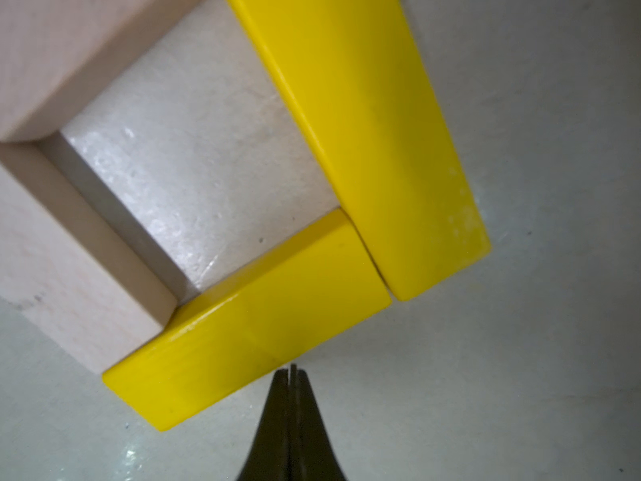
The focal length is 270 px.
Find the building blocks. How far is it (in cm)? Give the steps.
Position in the image: (242, 346)
Endpoints: (118, 395), (366, 255)
Size in pixels = √((366 − 118)² + (395 − 255)²) = 285 px
True size ≈ 8.9 cm
Distance = focal length × true size ÷ size in pixels = 270 × 8.9 ÷ 285 = 8.4 cm
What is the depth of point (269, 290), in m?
0.08
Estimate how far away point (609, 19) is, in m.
0.07
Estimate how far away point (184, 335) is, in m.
0.08
